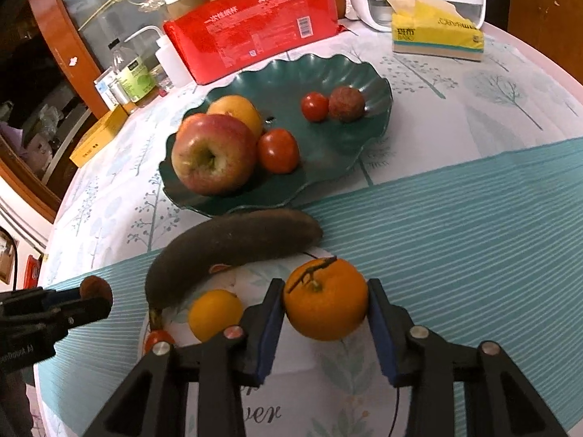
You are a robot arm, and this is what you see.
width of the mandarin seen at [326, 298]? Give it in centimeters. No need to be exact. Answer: 4 centimeters
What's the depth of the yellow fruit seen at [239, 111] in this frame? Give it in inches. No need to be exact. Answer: Looks like 7 inches.
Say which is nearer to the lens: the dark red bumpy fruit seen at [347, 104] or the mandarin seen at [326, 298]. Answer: The closer one is the mandarin.
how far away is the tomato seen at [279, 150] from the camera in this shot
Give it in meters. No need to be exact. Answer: 0.17 meters from the camera.
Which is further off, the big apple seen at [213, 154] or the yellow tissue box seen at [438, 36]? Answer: The yellow tissue box lies farther out.
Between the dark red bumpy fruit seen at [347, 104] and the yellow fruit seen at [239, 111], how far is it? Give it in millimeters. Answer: Approximately 90 millimeters.
